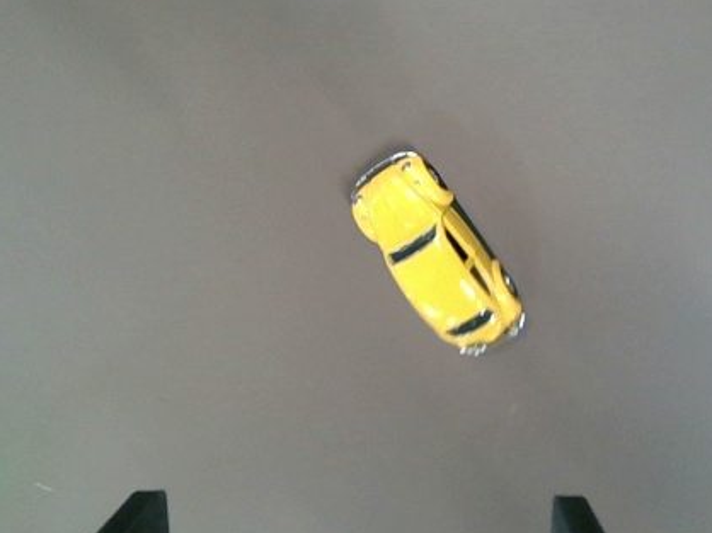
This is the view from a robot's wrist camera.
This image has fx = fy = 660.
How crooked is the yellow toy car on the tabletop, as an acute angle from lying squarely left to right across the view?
Approx. 52 degrees
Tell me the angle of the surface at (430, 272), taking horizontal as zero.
Approx. 5 degrees
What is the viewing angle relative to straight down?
Approx. 26 degrees
